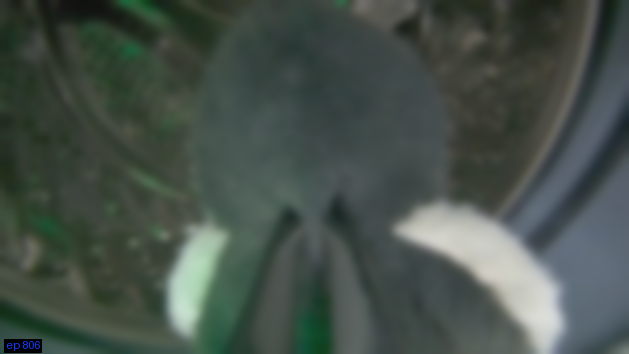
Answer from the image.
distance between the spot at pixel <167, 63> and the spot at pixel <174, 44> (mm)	28
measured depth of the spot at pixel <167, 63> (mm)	314
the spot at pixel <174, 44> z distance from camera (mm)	302
